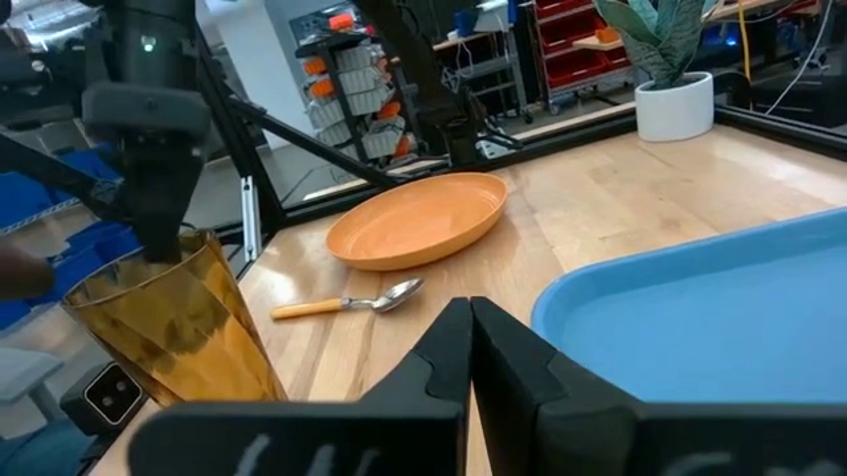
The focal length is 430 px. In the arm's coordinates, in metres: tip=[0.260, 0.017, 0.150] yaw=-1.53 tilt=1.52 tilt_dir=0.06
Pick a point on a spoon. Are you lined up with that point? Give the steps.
Spoon: at (351, 304)
Going straight down, the gripper lands: below the picture
Offset right in the picture ≈ -0.137 m
Offset up in the picture ≈ 0.284 m
Picture right, in the arm's axes = (cos(yaw), sin(yaw)) = (cos(-1.53), sin(-1.53)) = (0.041, -0.999)
Picture up, in the arm's axes = (-sin(yaw), cos(yaw)) = (0.999, 0.041)
Move = offset right × picture right + offset up × picture up = -0.137 × (0.041, -0.999) + 0.284 × (0.999, 0.041) = (0.278, 0.149) m
Target = tip + move = (0.260, 0.017) + (0.278, 0.149) = (0.538, 0.166) m
Distance to move = √(0.278² + 0.149²) = 0.315 m
Lined up (within 0.02 m)? 0.315 ≥ 0.02, so no
